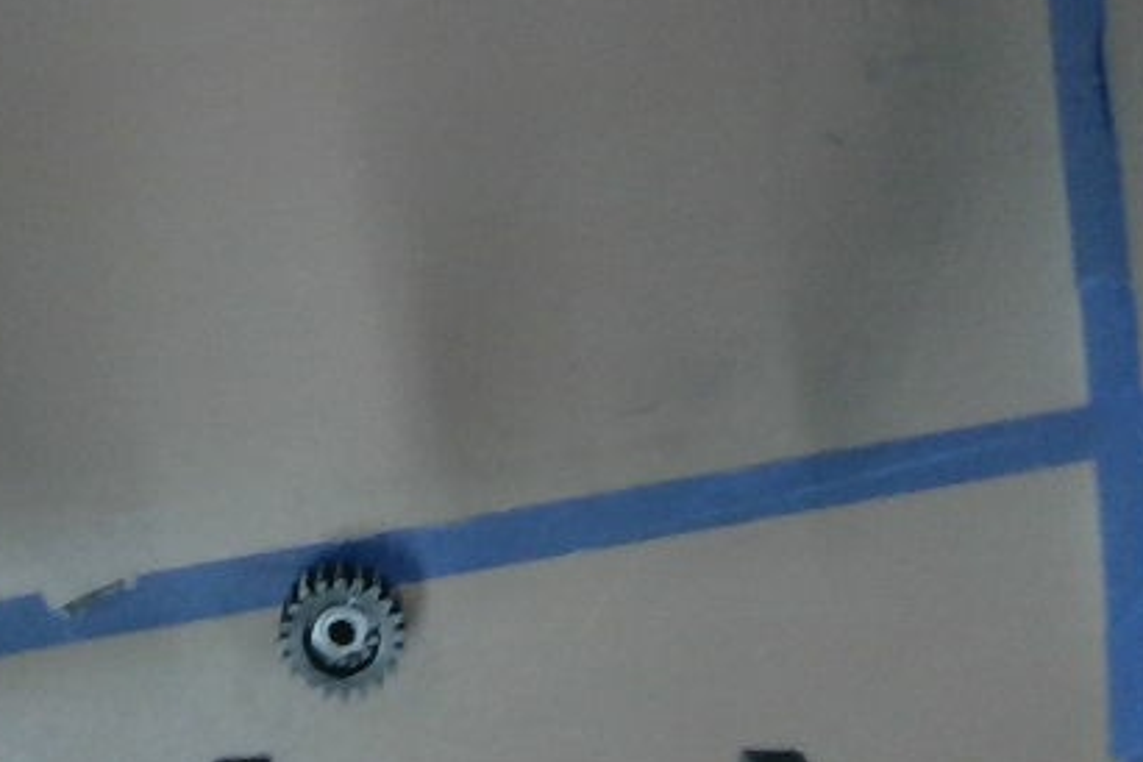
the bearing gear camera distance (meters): 0.224
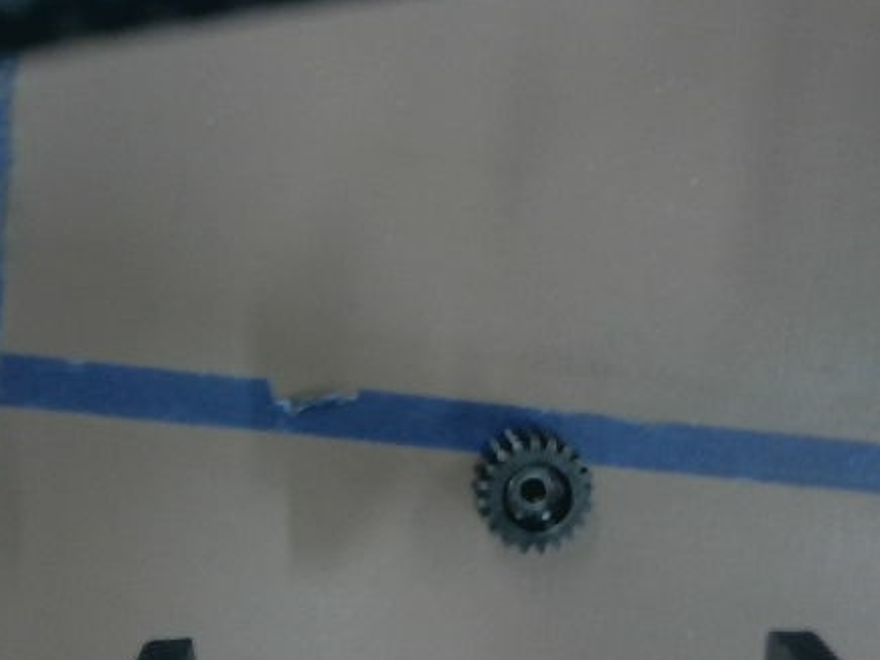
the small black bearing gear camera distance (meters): 0.176
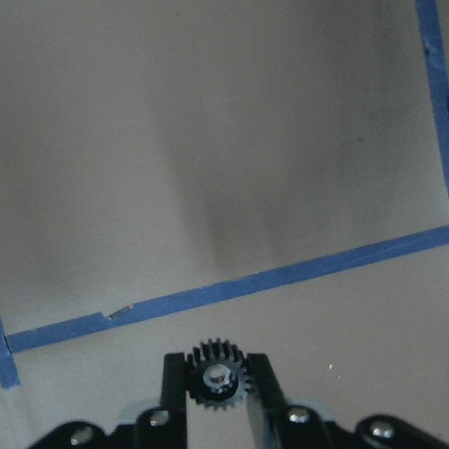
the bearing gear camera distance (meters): 0.139
